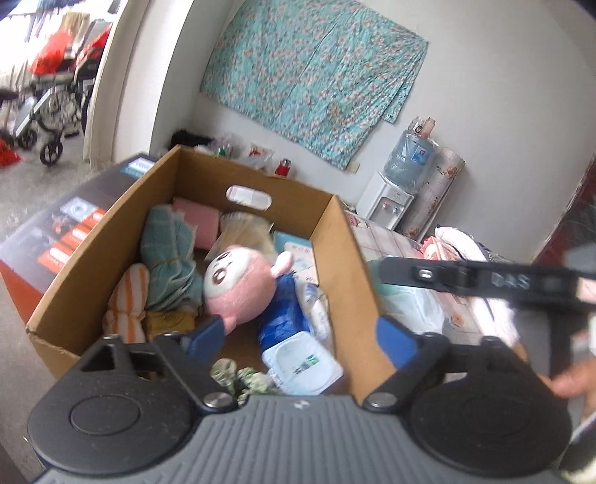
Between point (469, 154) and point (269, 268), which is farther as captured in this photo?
point (469, 154)

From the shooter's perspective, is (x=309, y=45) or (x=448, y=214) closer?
(x=309, y=45)

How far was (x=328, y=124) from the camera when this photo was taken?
1.815 meters

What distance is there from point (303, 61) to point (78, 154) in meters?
1.623

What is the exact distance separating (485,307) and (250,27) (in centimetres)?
200.5

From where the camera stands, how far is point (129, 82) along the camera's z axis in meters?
1.141

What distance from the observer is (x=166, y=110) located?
4.479 feet

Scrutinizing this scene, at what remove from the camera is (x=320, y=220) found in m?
0.472

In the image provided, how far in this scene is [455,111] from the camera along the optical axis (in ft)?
5.427

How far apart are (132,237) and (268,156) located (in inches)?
68.65

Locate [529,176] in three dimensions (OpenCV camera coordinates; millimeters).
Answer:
(2089, -750, 1845)

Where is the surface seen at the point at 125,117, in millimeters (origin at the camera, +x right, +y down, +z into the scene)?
(-1033, -830, 1260)

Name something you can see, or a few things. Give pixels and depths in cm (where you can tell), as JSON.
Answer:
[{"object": "cardboard box", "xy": [337, 238], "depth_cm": 38.5}, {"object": "wall", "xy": [490, 124], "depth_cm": 165.9}, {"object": "green scrunchie", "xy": [244, 378]}]

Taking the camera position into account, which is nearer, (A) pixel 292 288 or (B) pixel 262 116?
(A) pixel 292 288

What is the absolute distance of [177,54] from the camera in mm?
1110

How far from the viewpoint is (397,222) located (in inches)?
79.09

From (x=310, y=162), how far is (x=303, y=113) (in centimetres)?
38.0

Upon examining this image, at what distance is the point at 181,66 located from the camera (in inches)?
48.70
